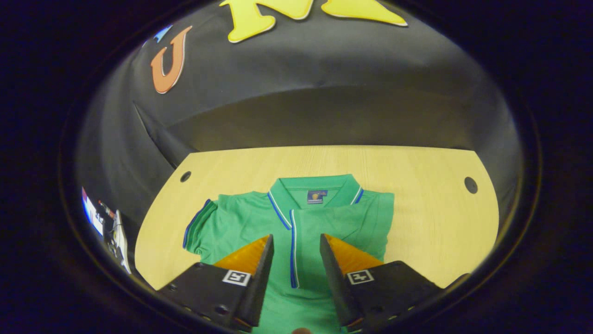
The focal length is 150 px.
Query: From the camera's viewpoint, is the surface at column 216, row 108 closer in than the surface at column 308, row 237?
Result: no
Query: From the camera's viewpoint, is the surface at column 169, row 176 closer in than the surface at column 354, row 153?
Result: no
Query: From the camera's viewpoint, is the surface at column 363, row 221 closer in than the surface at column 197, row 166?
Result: yes
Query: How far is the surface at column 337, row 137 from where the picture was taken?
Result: It's roughly 33.7 cm from the lens.
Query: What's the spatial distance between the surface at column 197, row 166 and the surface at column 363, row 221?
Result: About 53.9 cm, straight-line.
